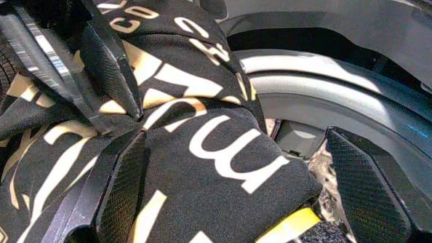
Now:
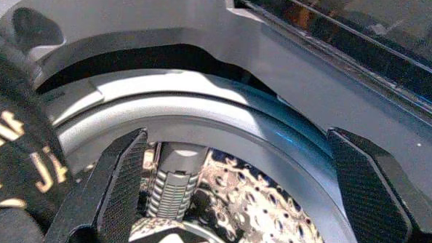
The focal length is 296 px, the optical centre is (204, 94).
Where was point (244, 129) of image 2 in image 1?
[370, 117]
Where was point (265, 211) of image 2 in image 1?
hidden
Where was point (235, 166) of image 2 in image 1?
hidden
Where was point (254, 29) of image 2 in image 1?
[404, 14]
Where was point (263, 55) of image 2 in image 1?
[410, 42]
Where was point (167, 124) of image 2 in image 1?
[293, 102]
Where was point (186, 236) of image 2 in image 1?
hidden
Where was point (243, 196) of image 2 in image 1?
hidden
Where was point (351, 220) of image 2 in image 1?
on the gripper
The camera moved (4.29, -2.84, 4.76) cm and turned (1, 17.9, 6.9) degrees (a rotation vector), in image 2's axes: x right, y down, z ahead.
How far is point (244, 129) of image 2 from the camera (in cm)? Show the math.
In image 1: (370, 117)
Lens distortion: small
Without the rotation = (370, 117) rotated by (-1, -17.9, -6.9) degrees = (265, 107)
Disparity in y = 107 − 129 = -22 px
Pixels from centre = 107 − 94 = 13 px
Depth = (focal length × move down − pixels from centre × move ahead) / disparity = (296 × (-2.84) − 13 × 4.76) / (-22) = (-840.64 − 61.88) / (-22) = -902.52 / (-22) = 41.0 cm
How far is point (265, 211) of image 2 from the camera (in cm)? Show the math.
In image 1: hidden, so can't triangulate
Depth ≈ 47.9 cm
